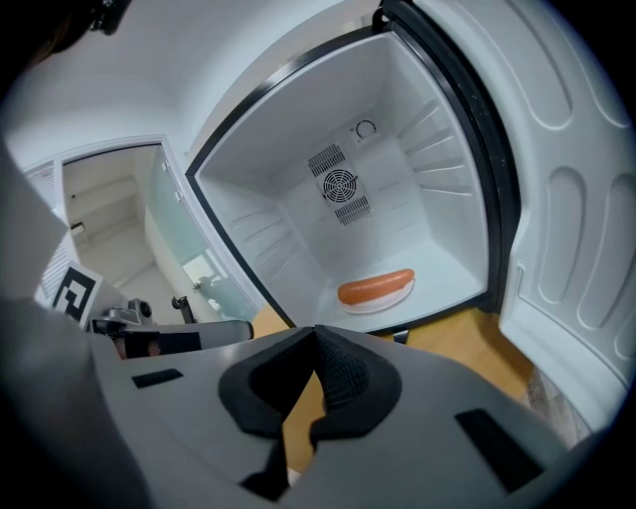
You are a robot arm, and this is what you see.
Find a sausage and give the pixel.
376,286
